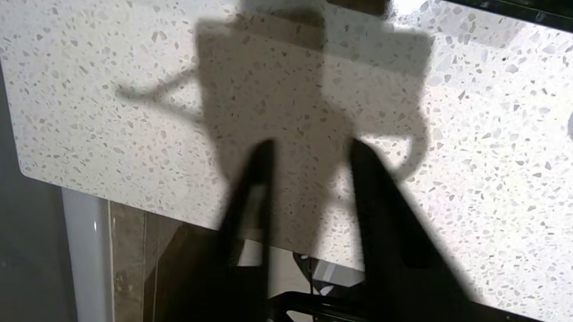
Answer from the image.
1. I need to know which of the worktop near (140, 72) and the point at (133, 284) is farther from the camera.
The point at (133, 284) is deeper.
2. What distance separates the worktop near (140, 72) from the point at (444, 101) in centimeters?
That's roughly 16.8 centimetres.
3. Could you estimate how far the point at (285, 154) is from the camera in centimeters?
Looks like 23.0 centimetres.
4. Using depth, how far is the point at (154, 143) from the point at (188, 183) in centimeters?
Straight line: 3.4 centimetres.
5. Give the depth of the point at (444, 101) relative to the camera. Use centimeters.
The point at (444, 101) sits about 20.1 centimetres away.
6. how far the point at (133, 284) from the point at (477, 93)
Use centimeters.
Close to 69.0 centimetres.
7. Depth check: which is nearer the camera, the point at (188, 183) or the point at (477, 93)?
Pretty sure it's the point at (477, 93).
